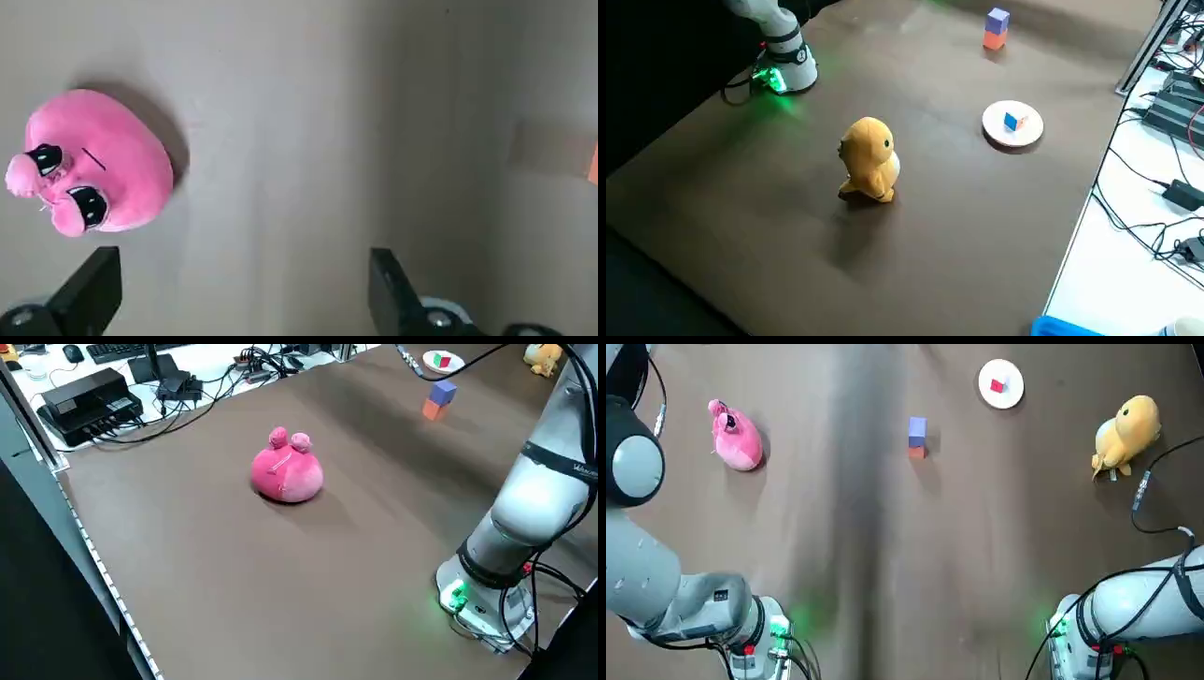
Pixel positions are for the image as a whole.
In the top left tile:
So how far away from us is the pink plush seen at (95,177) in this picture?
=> 18.5 in.
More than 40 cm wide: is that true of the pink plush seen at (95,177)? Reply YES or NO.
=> NO.
